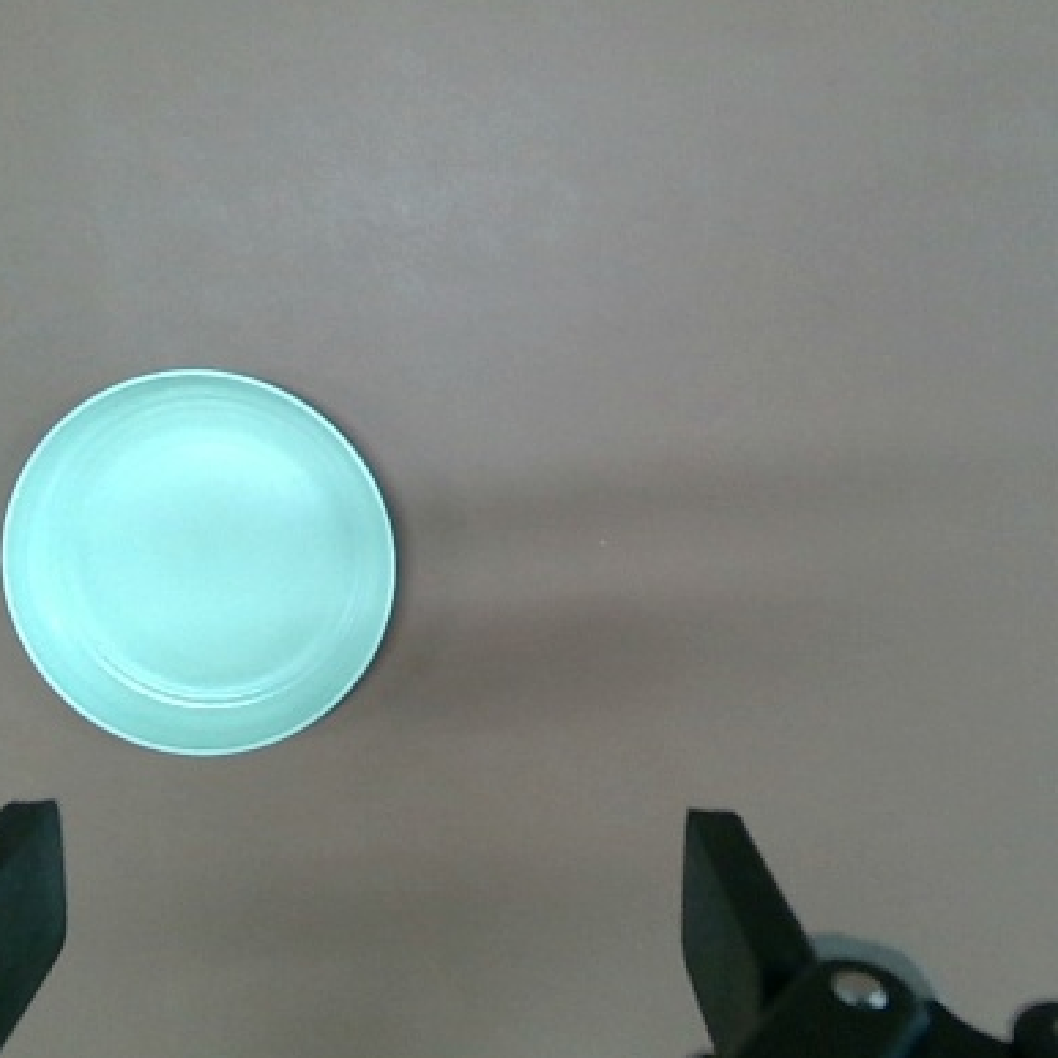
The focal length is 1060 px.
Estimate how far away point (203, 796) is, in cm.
56.8
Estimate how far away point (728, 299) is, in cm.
53.6
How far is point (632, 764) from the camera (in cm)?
56.2
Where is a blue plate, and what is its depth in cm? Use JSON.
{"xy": [200, 550], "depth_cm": 54.9}
